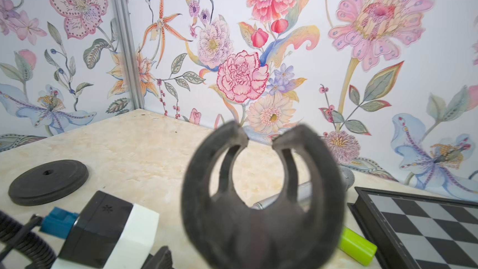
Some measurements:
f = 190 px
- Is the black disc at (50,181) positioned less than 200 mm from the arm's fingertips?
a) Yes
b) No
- b
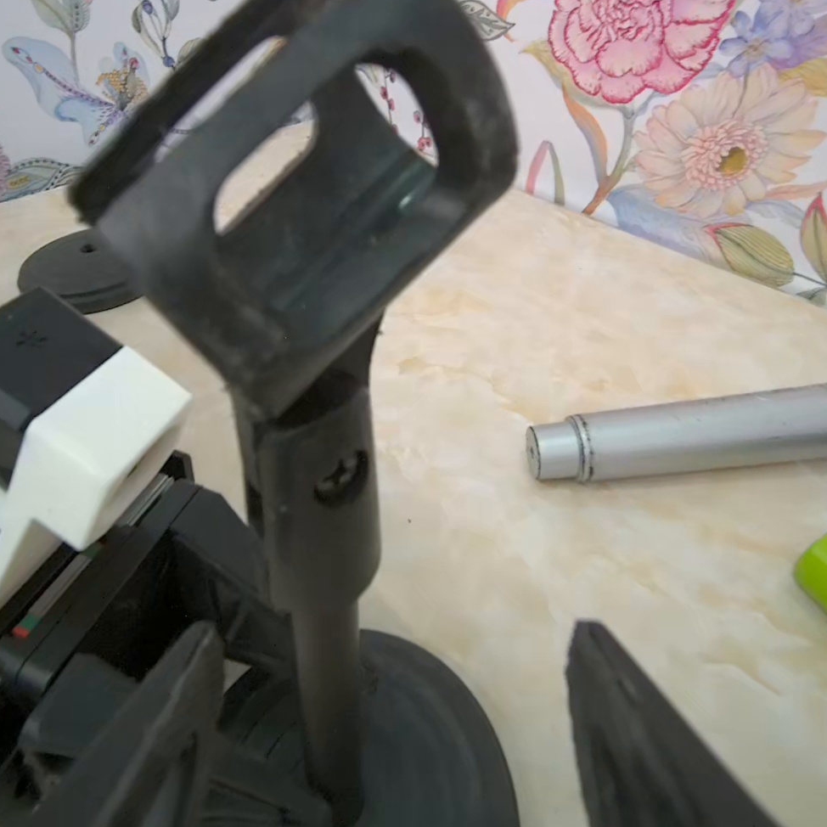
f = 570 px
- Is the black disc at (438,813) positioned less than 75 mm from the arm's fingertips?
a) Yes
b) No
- b
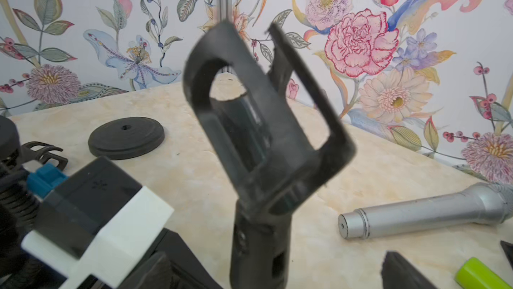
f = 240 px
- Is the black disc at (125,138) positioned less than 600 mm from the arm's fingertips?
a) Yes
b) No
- a
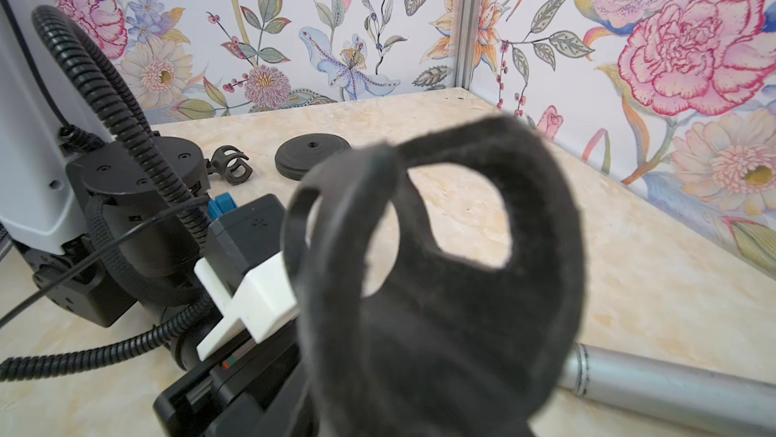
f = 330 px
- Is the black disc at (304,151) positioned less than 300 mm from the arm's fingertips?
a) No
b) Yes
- a
